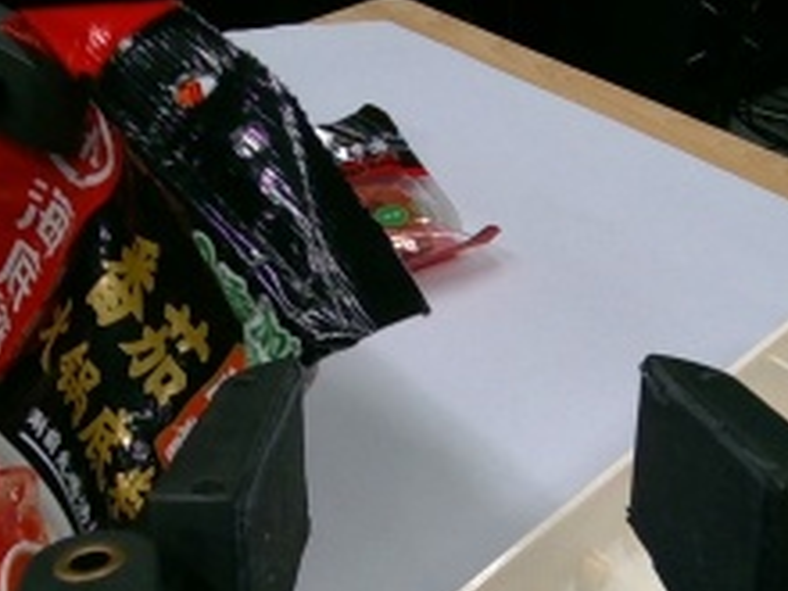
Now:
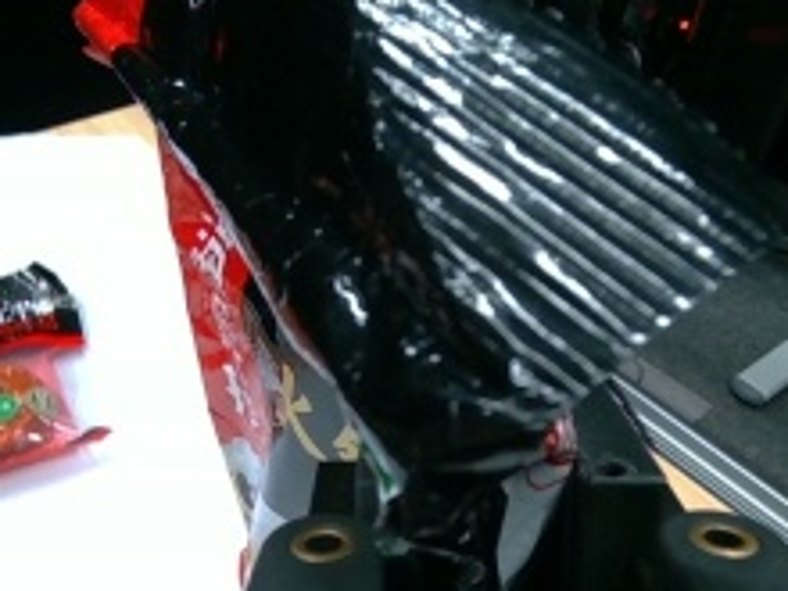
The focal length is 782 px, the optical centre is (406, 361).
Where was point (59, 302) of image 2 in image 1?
[389, 140]
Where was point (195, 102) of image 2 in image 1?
moved
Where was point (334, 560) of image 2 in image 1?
on the gripper
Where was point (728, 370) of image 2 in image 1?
out of view
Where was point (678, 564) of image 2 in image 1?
on the gripper
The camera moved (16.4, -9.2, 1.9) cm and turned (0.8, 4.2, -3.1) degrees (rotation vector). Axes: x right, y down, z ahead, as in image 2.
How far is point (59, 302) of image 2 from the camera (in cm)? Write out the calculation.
Same point in image 1: (389, 140)
Lens distortion: small
With the camera's turn undone = (389, 140) rotated by (-0.8, -4.2, 3.1) degrees = (343, 149)
Parallax in x = 343 − 59 = 284 px
Pixels from centre = 343 − 406 = -63 px
Depth = (focal length × move right − pixels from centre × move ahead) ÷ parallax = (782 × 16.4 − (-63) × 1.9) ÷ 284 = (12824.8 − (-119.7)) ÷ 284 = 12944.5 ÷ 284 = 45.6 cm
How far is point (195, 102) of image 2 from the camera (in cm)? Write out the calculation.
Same point in image 1: it moved, so can't triangulate
Estimated depth ≈ 8.4 cm
